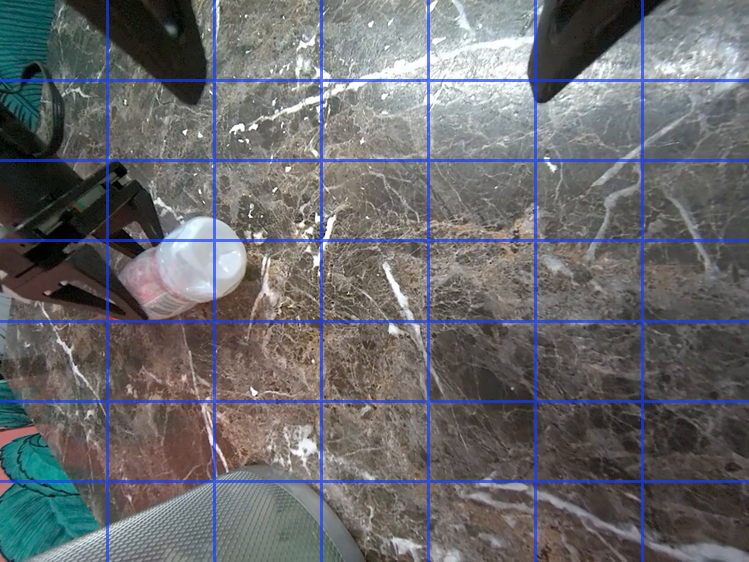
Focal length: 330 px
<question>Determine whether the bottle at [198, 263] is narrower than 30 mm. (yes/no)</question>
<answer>no</answer>
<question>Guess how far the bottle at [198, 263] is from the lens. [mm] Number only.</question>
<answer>225</answer>
